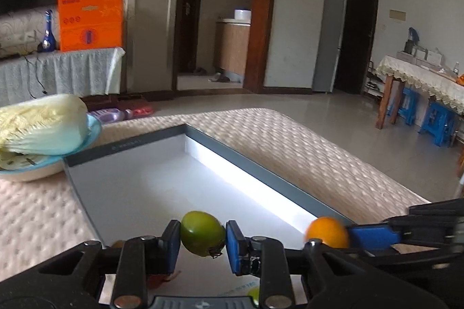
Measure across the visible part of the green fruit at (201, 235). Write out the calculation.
Physical size ≈ 2.6 cm
Endpoints: (201, 256), (203, 212)
Size in pixels = √((203 − 201)² + (256 − 212)²) = 44 px
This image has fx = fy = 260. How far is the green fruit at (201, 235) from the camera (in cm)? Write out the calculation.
Distance from the camera = focal length × physical size ÷ size in pixels = 260 × 2.6 ÷ 44 = 15.4 cm
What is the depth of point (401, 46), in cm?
272.4
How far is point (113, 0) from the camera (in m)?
1.222
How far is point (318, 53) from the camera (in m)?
2.737
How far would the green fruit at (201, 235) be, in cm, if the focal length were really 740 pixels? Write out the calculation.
Distance from the camera = focal length × physical size ÷ size in pixels = 740 × 2.6 ÷ 44 = 43.7 cm
